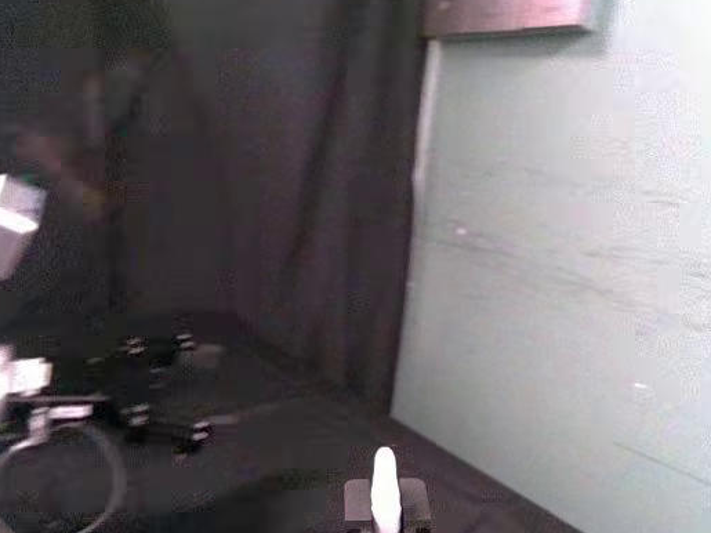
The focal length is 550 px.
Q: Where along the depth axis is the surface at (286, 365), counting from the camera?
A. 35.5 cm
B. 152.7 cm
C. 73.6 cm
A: C
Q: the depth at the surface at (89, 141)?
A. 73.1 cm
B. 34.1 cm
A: A
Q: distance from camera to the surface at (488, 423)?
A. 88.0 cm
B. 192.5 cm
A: A
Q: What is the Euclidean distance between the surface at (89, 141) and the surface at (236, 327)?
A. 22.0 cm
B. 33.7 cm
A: B
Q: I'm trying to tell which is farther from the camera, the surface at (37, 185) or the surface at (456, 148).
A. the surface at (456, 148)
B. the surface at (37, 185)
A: A
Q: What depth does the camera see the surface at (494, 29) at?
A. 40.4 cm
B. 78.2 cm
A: B
